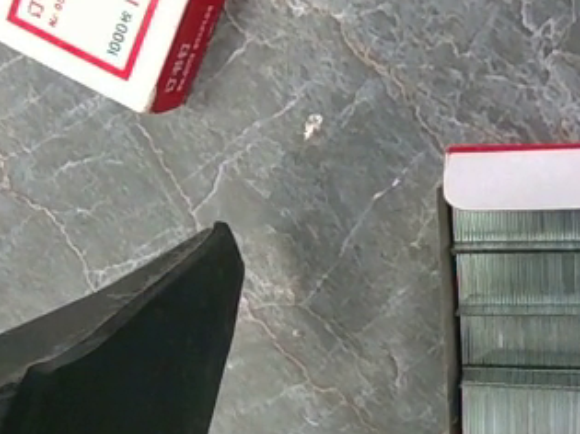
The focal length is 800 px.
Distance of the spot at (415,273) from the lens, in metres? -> It's roughly 0.165 metres from the lens.
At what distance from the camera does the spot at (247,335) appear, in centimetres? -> Depth: 18.0 centimetres.
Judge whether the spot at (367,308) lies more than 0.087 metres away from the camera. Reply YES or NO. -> YES
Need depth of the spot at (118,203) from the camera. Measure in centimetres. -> Maybe 18.2 centimetres.
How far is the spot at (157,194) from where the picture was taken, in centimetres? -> That's 17.9 centimetres.
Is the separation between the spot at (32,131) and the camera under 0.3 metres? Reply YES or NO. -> YES
